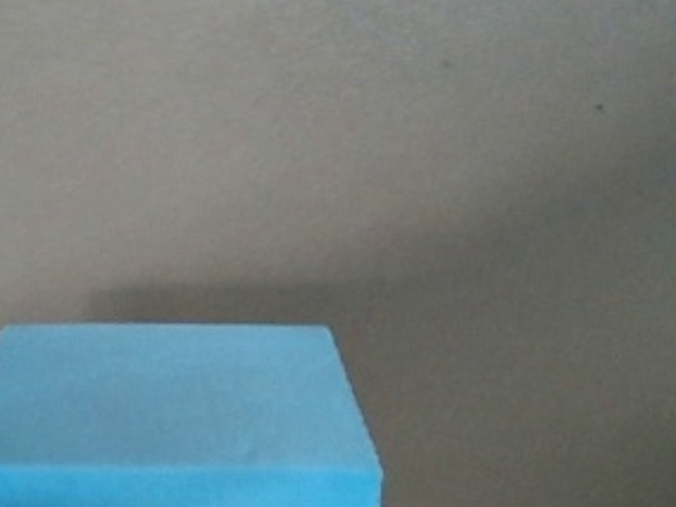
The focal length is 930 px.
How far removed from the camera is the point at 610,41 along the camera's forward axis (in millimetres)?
229

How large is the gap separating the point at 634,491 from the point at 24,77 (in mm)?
180

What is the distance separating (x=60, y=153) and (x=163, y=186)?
0.024 m

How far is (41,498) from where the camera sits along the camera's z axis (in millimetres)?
105

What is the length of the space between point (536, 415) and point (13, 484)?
15.7cm

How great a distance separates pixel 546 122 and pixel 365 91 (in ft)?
0.148

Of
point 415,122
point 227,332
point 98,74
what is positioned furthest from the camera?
point 415,122

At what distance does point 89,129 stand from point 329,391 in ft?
0.321

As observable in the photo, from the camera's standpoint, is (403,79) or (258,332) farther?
(403,79)

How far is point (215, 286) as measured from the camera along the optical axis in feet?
0.688

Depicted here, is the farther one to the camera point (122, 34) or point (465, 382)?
point (465, 382)

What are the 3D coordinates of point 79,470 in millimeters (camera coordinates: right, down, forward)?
(-30, 25, 104)

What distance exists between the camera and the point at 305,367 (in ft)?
0.454

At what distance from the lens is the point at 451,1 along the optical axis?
218 millimetres

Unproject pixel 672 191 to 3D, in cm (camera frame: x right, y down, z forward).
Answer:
(8.1, -1.5, 23.8)

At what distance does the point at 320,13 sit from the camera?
0.688 ft

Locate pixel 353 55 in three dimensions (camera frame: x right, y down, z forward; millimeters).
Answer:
(3, -45, 213)

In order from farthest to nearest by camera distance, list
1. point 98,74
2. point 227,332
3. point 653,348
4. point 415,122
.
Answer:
point 653,348 > point 415,122 > point 98,74 > point 227,332

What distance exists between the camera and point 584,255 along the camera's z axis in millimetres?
234

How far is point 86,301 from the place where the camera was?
20.2 centimetres

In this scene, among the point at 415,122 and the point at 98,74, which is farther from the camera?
the point at 415,122

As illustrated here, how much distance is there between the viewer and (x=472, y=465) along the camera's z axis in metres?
0.232

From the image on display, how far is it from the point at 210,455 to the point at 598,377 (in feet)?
0.494
